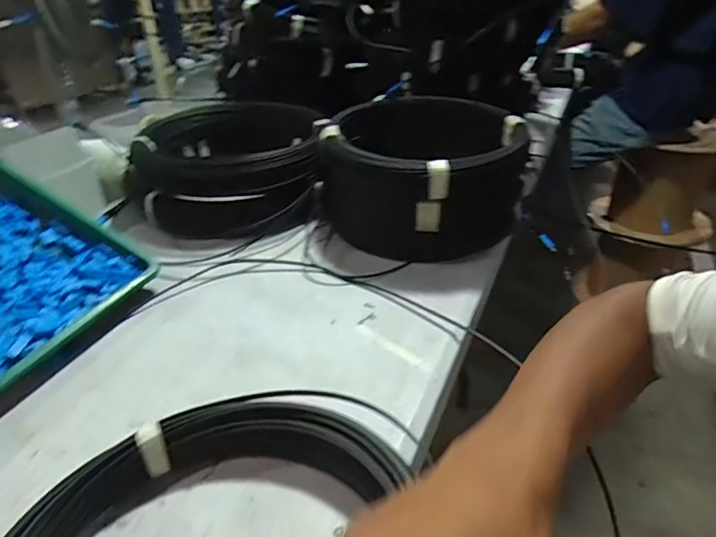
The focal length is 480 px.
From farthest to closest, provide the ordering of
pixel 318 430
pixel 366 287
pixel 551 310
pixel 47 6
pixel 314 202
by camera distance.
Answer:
pixel 551 310 → pixel 47 6 → pixel 314 202 → pixel 366 287 → pixel 318 430

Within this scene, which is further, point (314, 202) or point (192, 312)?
point (314, 202)

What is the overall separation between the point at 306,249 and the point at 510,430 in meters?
0.382

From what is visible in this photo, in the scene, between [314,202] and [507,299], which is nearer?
[314,202]

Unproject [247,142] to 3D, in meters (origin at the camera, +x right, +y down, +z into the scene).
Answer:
(-0.197, -0.224, 0.859)

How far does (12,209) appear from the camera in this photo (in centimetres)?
56.3

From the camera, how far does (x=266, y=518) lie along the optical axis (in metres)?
0.332

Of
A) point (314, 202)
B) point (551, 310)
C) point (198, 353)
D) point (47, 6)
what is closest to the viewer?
point (198, 353)

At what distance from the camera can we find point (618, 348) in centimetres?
31.8

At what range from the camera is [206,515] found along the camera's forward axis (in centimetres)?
33.4

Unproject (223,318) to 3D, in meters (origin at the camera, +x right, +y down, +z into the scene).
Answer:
(-0.143, 0.054, 0.516)

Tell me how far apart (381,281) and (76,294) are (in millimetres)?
327

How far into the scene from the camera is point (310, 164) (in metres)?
0.609

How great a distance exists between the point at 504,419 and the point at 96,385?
0.363 meters

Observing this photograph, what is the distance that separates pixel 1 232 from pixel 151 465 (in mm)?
361

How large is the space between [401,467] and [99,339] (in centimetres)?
34.0

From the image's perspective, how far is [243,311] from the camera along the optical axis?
20.53 inches

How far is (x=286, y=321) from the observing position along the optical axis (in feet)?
1.689

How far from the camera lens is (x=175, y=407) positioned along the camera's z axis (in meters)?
0.431

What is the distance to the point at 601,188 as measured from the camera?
2306 mm

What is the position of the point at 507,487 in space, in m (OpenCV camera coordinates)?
(0.067, 0.098, 0.216)

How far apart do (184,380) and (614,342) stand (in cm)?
36.3

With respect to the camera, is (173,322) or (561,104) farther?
(561,104)
